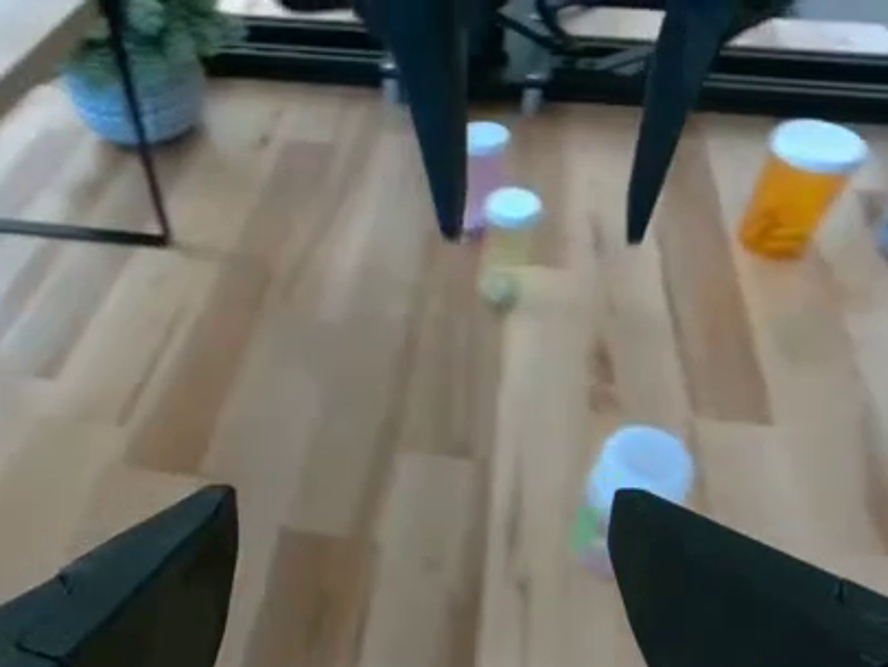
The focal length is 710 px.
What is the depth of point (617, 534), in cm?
10.6
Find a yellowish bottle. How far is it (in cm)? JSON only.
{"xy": [512, 204], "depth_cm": 35.0}
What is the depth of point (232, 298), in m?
0.40
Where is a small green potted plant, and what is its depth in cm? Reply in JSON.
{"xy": [173, 40], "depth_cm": 43.7}
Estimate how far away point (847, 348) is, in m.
0.37
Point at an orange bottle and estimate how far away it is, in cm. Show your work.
Pixel: (819, 151)
Edges: (765, 167), (827, 208)
Apparent size = sqrt((827 - 765)^2 + (208 - 167)^2) = 74 px
True size: about 4.0 cm
Distance = focal length * true size / apparent size = 710 * 4.0 / 74 = 38.4 cm
